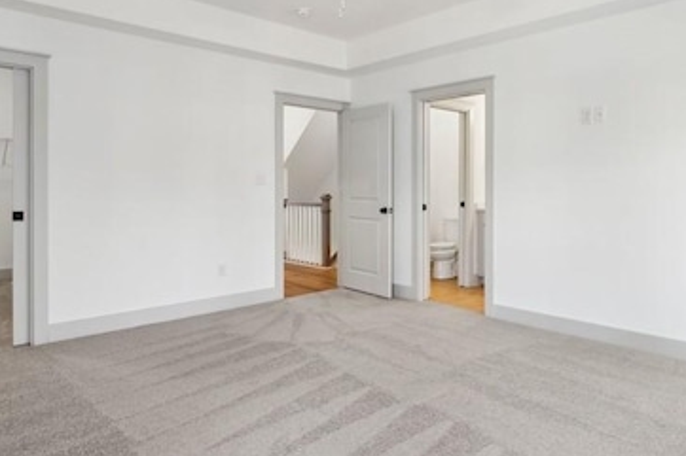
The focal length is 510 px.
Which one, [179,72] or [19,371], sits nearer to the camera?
[19,371]

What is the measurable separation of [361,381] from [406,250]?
7.54 feet

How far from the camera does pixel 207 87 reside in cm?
474

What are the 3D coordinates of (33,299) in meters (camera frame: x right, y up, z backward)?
(-2.23, -0.50, -4.04)

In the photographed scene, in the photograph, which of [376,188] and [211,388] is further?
[376,188]

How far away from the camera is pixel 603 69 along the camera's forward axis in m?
3.56

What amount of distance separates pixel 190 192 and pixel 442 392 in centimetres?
291

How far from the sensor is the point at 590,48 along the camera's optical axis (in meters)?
3.62

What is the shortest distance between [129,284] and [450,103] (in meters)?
3.60

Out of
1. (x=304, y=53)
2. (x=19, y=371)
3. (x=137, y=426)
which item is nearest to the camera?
(x=137, y=426)

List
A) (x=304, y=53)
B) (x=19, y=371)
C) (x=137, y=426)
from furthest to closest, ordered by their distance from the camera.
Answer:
(x=304, y=53) > (x=19, y=371) > (x=137, y=426)

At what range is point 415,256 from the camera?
17.0 ft

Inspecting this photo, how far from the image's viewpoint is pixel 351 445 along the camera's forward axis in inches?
94.8

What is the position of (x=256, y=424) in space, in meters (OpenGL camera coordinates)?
(-0.40, -0.95, -2.66)

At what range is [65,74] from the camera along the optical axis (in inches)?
158

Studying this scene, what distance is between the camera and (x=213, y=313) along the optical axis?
4882 mm

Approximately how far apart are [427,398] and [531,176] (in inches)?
84.5

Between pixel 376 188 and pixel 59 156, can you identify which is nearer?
pixel 59 156

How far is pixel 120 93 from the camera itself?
4.28 meters

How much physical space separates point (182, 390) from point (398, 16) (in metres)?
3.46

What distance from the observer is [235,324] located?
4486mm

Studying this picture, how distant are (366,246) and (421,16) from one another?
2.45 m

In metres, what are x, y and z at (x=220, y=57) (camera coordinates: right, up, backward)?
(-1.12, 1.61, -4.78)
